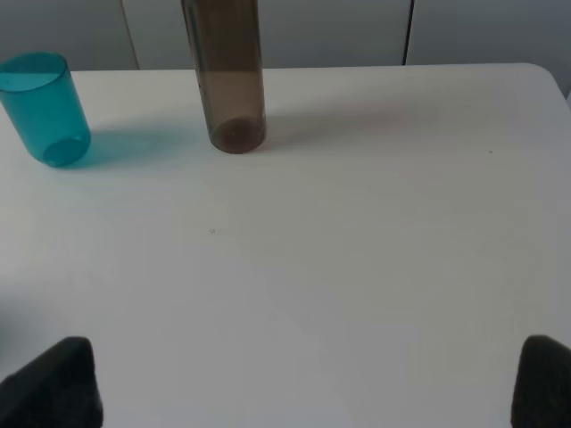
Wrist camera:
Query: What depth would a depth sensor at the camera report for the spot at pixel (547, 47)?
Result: approximately 79.4cm
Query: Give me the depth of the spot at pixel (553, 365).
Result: approximately 10.8cm
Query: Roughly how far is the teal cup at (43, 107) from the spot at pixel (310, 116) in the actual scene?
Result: approximately 27.0cm
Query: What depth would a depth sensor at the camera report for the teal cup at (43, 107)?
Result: approximately 50.3cm
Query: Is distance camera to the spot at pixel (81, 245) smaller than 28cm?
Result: no
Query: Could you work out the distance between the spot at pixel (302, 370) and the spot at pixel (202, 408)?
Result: approximately 7.5cm
